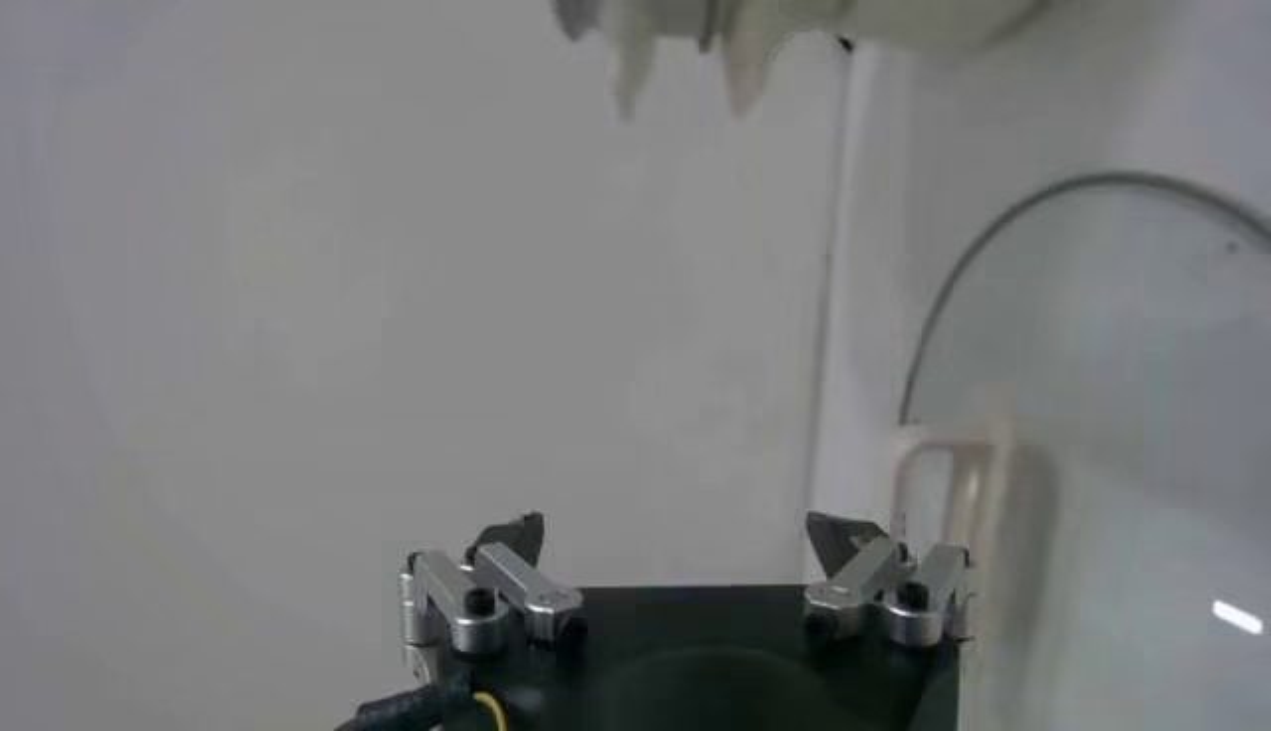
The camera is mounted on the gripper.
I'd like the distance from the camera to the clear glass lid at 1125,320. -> Estimated at 0.233 meters.
